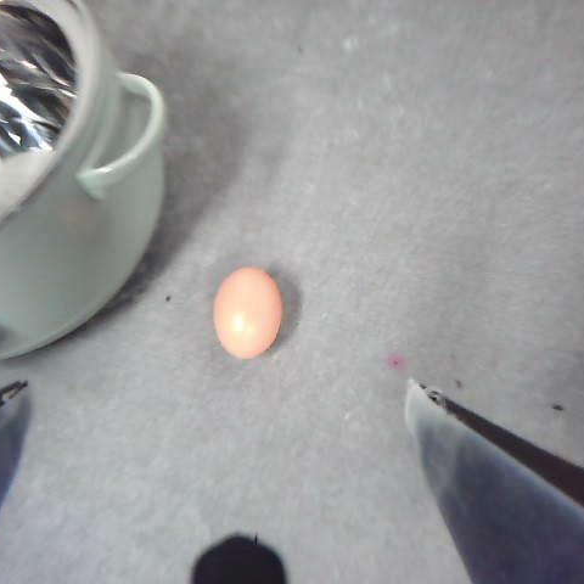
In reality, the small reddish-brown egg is 4.3 centimetres wide.
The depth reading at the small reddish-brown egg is 32.9 centimetres.
